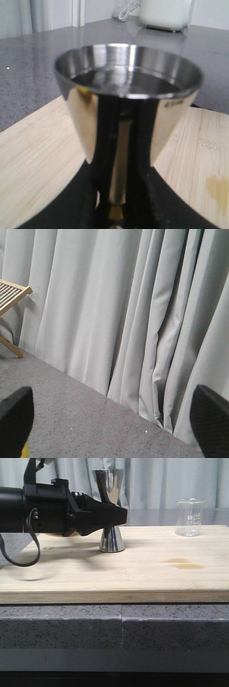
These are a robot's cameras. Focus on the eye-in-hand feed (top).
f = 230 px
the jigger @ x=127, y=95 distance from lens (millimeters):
57
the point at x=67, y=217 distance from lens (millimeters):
64
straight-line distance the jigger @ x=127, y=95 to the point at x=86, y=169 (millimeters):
43
